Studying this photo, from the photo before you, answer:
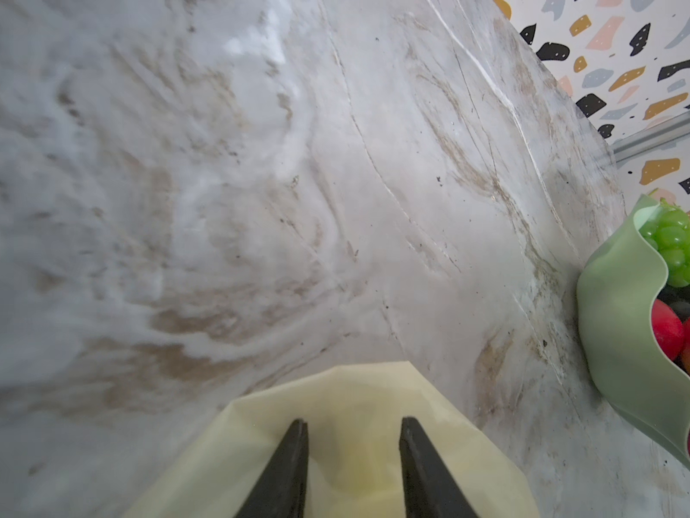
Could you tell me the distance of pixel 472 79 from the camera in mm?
232

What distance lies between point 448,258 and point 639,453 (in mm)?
337

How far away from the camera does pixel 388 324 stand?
12.9 cm

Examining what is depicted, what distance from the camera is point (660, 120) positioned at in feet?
1.590

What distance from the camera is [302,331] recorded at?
10.5 cm

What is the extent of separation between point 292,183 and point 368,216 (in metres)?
0.038

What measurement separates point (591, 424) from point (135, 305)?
0.327 metres

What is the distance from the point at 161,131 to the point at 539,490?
25.7cm

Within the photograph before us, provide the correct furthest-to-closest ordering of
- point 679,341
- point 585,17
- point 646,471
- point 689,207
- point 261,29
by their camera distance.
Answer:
point 689,207
point 585,17
point 646,471
point 679,341
point 261,29

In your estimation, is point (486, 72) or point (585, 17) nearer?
point (486, 72)

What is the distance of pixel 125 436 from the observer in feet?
0.239

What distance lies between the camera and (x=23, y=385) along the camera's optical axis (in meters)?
0.065

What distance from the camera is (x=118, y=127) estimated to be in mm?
87

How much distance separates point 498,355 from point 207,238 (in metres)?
0.171

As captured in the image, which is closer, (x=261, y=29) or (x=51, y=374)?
(x=51, y=374)

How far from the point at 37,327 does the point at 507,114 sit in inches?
12.61

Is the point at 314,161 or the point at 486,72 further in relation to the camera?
the point at 486,72

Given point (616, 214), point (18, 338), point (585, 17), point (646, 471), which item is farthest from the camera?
point (616, 214)

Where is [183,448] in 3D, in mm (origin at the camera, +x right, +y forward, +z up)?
(-43, 79, -48)

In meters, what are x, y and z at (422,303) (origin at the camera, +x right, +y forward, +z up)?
(0.039, 0.145, -0.021)

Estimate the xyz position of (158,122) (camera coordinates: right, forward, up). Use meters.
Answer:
(-0.057, 0.093, 0.039)

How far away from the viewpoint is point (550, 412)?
0.649 feet

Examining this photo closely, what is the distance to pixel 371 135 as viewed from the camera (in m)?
0.149
